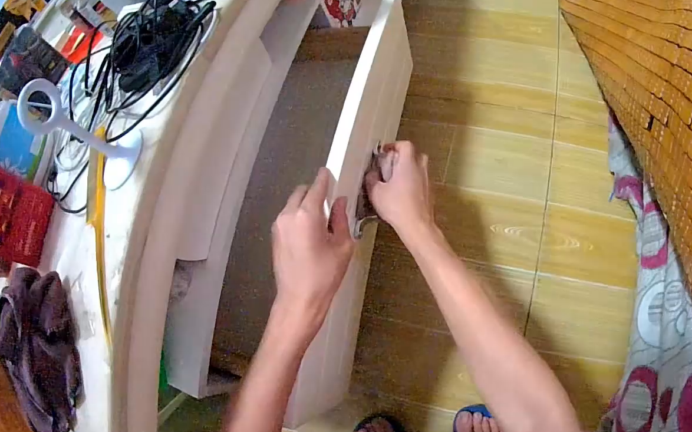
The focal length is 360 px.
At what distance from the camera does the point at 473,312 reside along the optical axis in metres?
0.320

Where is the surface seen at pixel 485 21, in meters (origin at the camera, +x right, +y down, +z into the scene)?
(0.324, -0.506, 0.779)

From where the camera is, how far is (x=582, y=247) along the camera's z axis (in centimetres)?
52.8

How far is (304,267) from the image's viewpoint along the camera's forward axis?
319 mm

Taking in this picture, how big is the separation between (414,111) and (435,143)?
0.325 ft

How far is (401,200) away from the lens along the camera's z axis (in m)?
0.419

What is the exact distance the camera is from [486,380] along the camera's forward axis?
0.286 metres

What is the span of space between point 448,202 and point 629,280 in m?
0.369

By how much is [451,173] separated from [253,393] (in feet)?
1.784

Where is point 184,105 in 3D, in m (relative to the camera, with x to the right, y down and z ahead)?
(-0.144, -0.096, 0.284)

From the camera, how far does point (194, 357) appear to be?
37.8 centimetres

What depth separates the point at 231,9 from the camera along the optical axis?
11.84 inches

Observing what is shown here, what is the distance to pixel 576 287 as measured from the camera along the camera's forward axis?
20.35 inches

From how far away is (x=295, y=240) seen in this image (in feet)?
1.058

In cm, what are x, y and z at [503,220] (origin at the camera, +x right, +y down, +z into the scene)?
(27.9, 0.6, 60.3)
